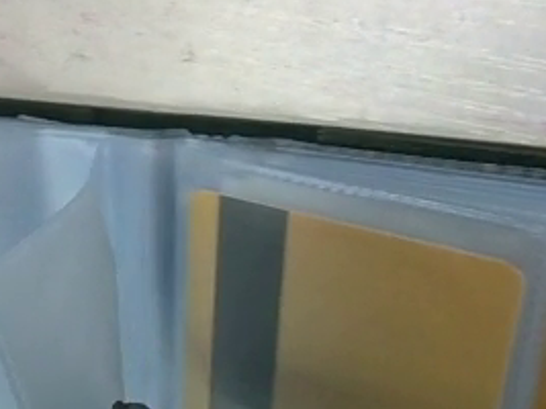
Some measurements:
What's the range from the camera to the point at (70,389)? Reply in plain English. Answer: Looking through the camera, the point at (70,389) is about 16.1 centimetres away.
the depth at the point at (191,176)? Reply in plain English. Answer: Relative to the camera, the point at (191,176) sits at a depth of 15.5 centimetres.
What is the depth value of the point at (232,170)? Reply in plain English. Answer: The camera sees the point at (232,170) at a depth of 15.0 centimetres.
